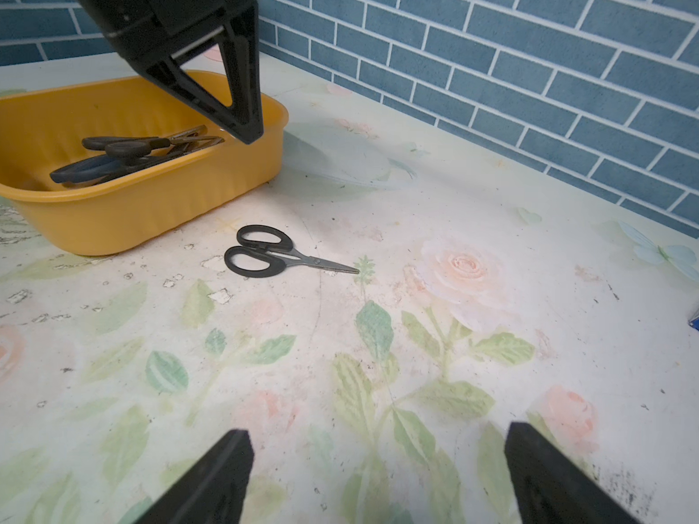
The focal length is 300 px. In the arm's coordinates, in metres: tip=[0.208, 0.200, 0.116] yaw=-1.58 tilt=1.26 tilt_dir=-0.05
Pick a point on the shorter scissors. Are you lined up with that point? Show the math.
Shorter scissors: pixel (257, 249)
Going straight down, the gripper lands at: (343, 507)
Gap right in the picture: about -0.095 m
Gap up in the picture: about 0.177 m
Picture right, in the arm's axes = (cos(yaw), sin(yaw)) = (cos(-1.58), sin(-1.58)) = (-0.009, -1.000)
Picture up, in the arm's axes = (-sin(yaw), cos(yaw)) = (1.000, -0.009)
Move = gap right * picture right + gap up * picture up = -0.095 * (-0.009, -1.000) + 0.177 * (1.000, -0.009) = (0.178, 0.093) m
New position = tip + move = (0.208, 0.200) + (0.178, 0.093) = (0.386, 0.293) m
Distance to move = sqrt(0.178^2 + 0.093^2) = 0.201 m
Lined up (within 0.02 m)? 0.201 >= 0.02, so no
